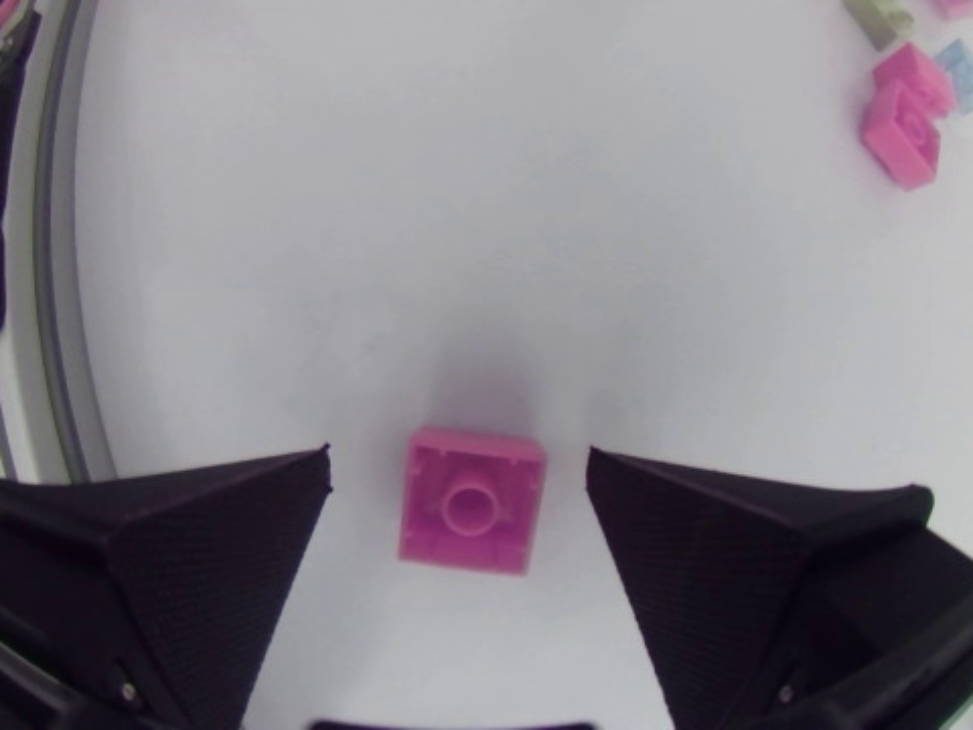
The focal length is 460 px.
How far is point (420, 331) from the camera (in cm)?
12.6
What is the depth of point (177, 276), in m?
0.130
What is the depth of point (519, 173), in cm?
12.5
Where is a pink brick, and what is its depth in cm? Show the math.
Position in the image: (475, 473)
Endpoints: (405, 493), (538, 509)
Apparent size = sqrt((538 - 405)^2 + (509 - 493)^2) = 134 px
Actual size: about 3.1 cm
Depth = focal length * actual size / apparent size = 460 * 3.1 / 134 = 10.6 cm
